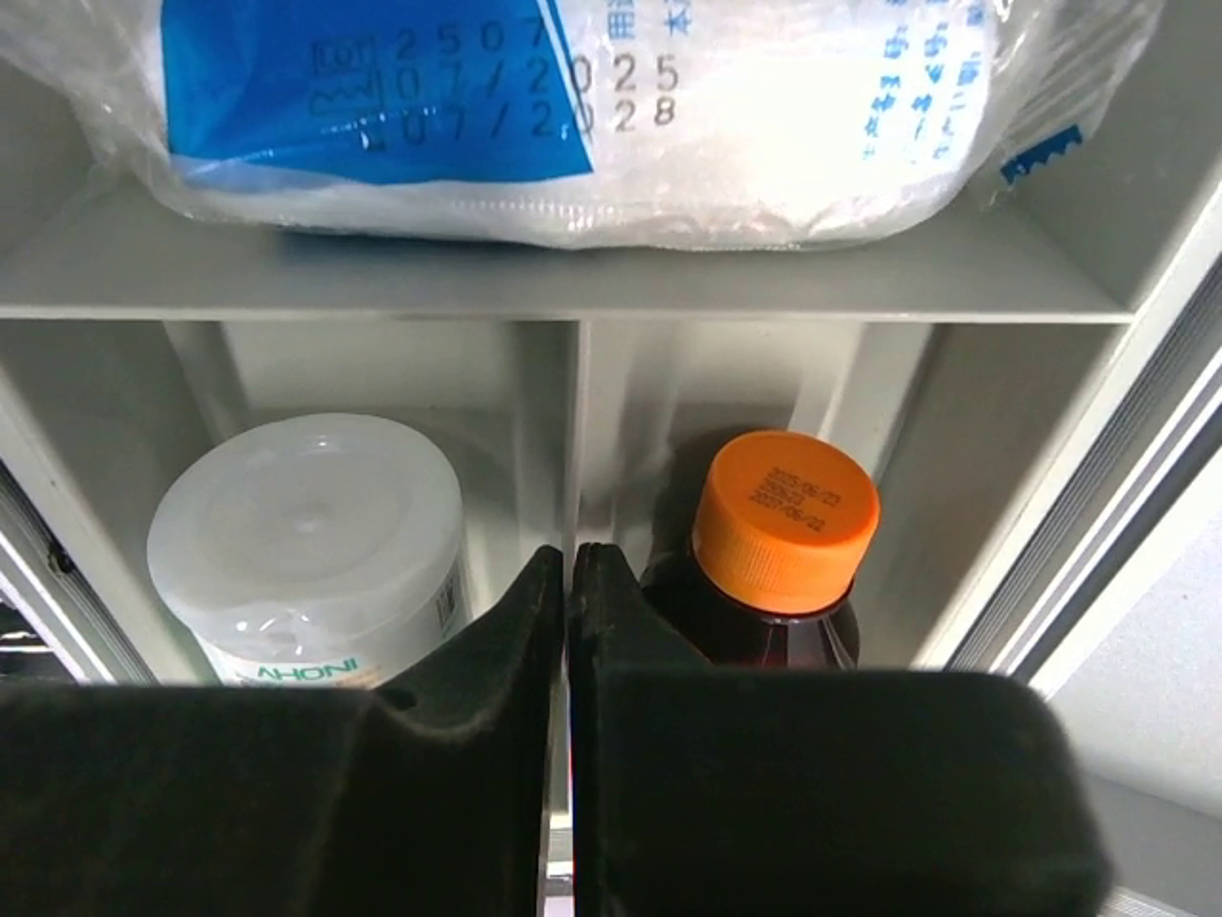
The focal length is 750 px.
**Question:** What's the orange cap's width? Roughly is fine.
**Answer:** 3 centimeters

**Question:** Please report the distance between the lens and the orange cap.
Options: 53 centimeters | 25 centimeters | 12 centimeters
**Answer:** 12 centimeters

